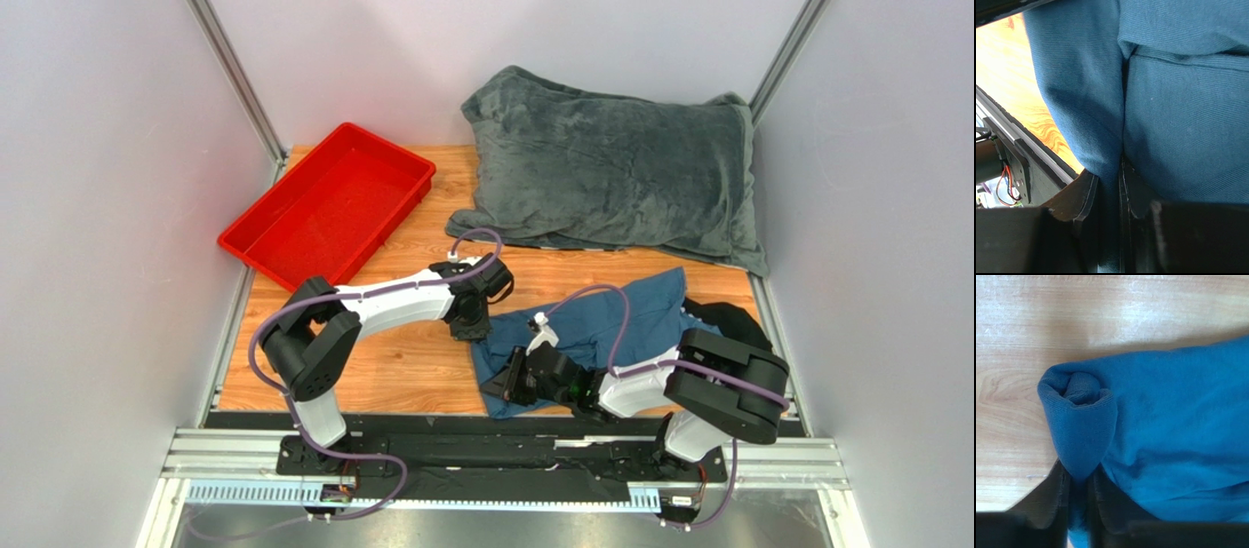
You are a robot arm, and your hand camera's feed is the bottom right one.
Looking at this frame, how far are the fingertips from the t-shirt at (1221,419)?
Around 0.080m, I'd say.
